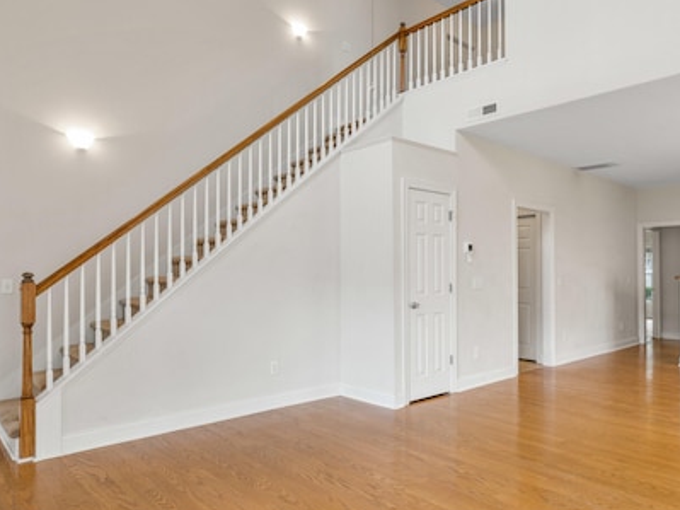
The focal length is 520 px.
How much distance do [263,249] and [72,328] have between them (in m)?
1.78

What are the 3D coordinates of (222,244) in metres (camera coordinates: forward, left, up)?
(4.63, 1.00, 0.08)

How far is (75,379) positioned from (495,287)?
13.9 ft

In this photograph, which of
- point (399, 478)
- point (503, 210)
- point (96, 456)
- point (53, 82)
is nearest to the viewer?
point (399, 478)

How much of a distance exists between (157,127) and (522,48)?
12.0 feet

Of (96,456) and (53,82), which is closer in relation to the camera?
(96,456)

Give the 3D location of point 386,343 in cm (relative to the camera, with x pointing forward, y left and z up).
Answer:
(492, -46, -85)

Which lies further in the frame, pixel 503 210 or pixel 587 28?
pixel 503 210

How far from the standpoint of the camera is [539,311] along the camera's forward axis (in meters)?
6.86

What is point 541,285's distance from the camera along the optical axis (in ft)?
22.4

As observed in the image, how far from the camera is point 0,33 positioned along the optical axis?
15.3 ft

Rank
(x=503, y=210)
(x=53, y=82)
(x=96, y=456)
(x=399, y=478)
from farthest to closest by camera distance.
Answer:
(x=503, y=210), (x=53, y=82), (x=96, y=456), (x=399, y=478)

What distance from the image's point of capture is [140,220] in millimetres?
4165

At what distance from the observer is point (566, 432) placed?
12.8 ft

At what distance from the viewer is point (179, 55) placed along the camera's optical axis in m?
5.61

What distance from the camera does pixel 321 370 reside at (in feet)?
17.1

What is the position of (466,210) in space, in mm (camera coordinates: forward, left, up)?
(5615, -1410, 486)

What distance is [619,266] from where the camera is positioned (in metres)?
8.10

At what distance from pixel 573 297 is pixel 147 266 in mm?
5563

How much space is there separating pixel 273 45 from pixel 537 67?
320 centimetres

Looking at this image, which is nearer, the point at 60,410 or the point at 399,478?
the point at 399,478

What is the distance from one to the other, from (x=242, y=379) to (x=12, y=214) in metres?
2.37

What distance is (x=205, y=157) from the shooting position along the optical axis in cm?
571
